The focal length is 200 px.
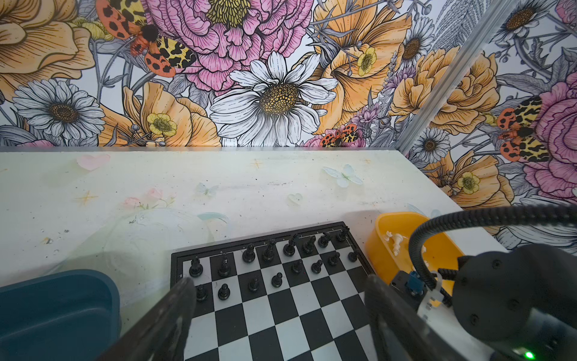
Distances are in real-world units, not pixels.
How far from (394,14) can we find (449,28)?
0.686 ft

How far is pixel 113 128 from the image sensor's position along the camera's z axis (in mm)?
452

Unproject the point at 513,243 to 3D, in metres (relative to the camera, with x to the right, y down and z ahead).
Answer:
(0.643, 0.180, 0.561)

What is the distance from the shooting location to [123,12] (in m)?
0.342

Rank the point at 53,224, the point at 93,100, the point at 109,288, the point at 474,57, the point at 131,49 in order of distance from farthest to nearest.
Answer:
the point at 474,57 > the point at 93,100 > the point at 131,49 > the point at 53,224 > the point at 109,288

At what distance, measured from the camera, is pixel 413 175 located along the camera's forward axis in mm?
678

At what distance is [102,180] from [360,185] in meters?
0.589

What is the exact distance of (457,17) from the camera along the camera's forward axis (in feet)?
1.814

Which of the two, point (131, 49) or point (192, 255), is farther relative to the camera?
point (131, 49)

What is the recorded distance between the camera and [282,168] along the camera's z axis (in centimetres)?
53.8

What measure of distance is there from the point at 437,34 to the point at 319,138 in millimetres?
413

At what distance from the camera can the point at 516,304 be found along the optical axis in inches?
4.62

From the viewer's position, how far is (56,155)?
39.9 centimetres

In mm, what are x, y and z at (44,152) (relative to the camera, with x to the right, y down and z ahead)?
(-464, -37, 397)

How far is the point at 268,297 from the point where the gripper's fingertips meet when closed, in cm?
22.4

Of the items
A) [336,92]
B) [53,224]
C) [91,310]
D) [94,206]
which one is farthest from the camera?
[336,92]

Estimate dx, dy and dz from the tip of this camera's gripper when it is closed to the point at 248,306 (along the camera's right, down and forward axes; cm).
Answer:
(-4.4, 11.6, 17.9)

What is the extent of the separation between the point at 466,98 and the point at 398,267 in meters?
0.630

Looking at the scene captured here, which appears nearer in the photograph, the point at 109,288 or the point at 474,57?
the point at 109,288

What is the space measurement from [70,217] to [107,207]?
0.151 feet

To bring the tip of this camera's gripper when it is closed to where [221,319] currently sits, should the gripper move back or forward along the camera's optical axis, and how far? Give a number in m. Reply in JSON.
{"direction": "forward", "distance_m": 0.162}

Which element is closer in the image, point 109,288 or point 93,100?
point 109,288

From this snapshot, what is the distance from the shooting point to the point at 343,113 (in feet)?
2.084

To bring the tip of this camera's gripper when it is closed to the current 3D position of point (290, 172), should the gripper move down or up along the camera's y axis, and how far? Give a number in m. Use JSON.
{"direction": "up", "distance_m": 0.055}

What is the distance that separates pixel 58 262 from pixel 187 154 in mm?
278

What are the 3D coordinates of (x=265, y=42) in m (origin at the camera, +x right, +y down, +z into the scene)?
(-0.033, -0.265, 0.439)

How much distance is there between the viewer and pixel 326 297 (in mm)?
306
